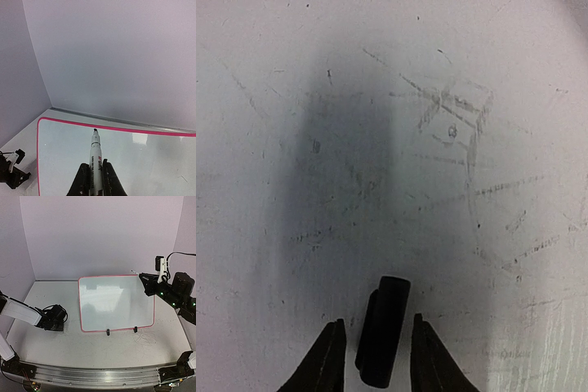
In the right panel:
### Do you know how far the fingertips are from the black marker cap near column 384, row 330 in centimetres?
0.1cm.

